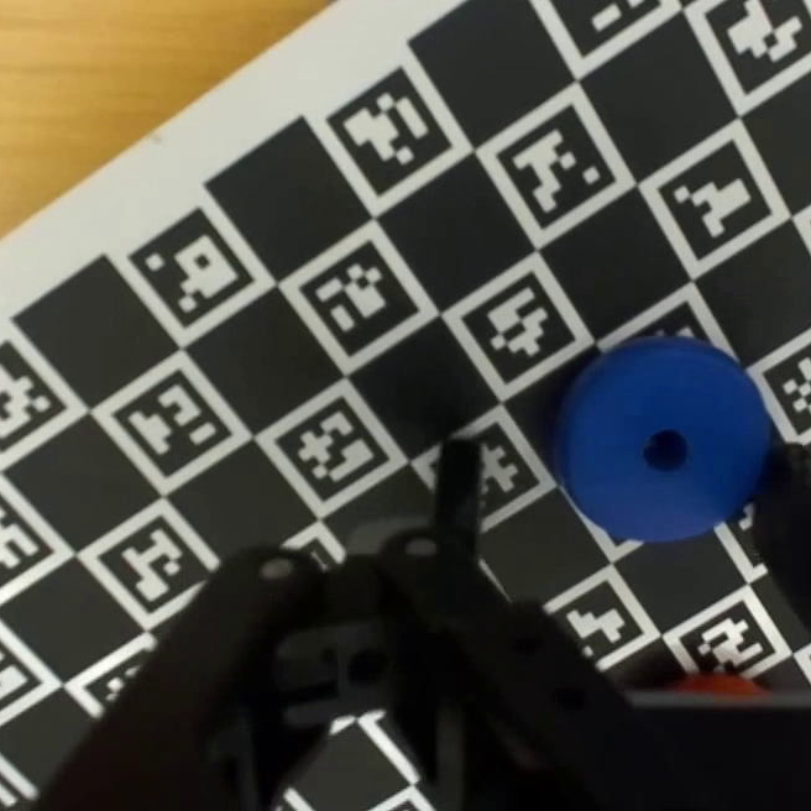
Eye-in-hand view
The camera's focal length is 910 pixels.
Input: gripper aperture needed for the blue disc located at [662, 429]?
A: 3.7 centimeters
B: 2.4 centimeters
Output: A
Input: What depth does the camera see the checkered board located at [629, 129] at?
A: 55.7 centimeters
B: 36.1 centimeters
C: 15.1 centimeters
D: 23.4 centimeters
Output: C
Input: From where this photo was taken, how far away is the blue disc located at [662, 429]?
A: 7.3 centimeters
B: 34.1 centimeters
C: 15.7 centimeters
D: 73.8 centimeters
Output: C
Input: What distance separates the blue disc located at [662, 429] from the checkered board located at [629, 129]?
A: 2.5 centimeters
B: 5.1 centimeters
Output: B
